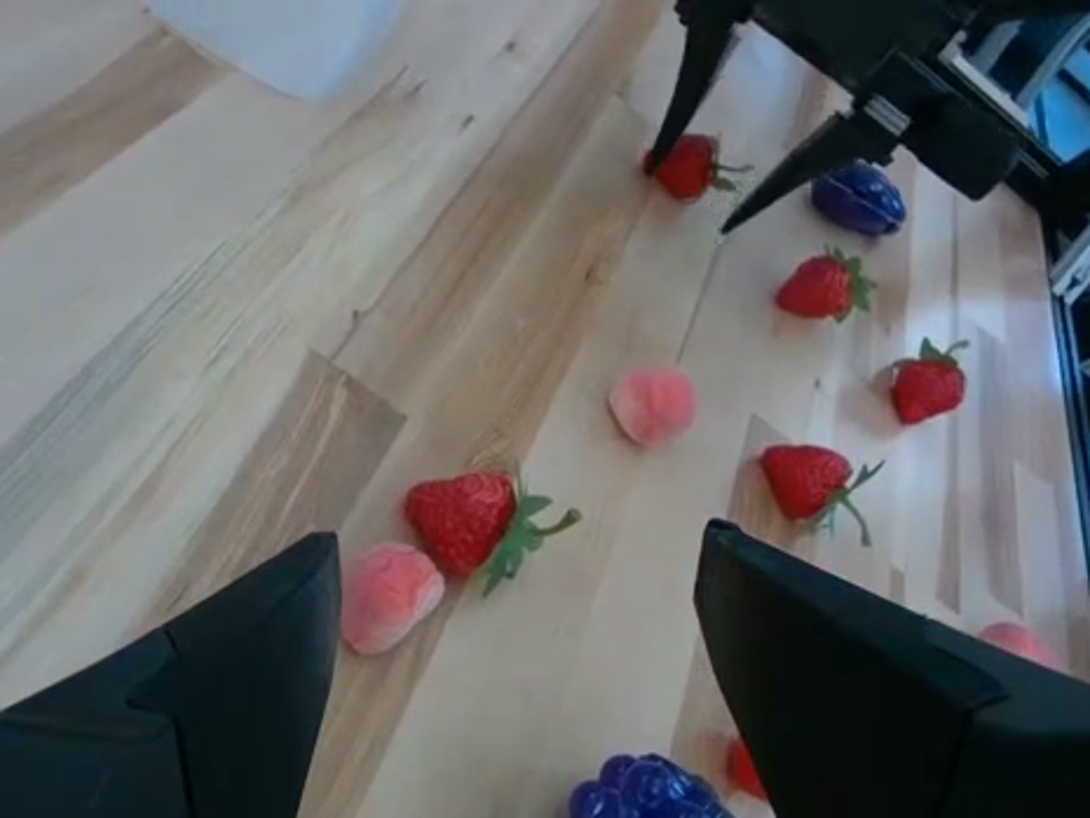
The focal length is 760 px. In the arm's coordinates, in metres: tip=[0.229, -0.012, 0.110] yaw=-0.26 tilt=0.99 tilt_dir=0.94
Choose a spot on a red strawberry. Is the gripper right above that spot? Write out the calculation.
Red strawberry: at (929, 390)
Where the gripper would land: (268, 709)
Error right in the picture: about 0.314 m
Error up in the picture: about 0.177 m
Picture right, in the arm's axes = (cos(yaw), sin(yaw)) = (cos(-0.26), sin(-0.26)) = (0.966, -0.257)
Picture up, in the arm's axes = (-sin(yaw), cos(yaw)) = (0.257, 0.966)
Move = error right * picture right + error up * picture up = 0.314 * (0.966, -0.257) + 0.177 * (0.257, 0.966) = (0.349, 0.090) m
New position = tip + move = (0.229, -0.012) + (0.349, 0.090) = (0.578, 0.078) m
Distance to move = sqrt(0.349^2 + 0.090^2) = 0.360 m
Lined up (within 0.02 m)? 0.360 >= 0.02, so no
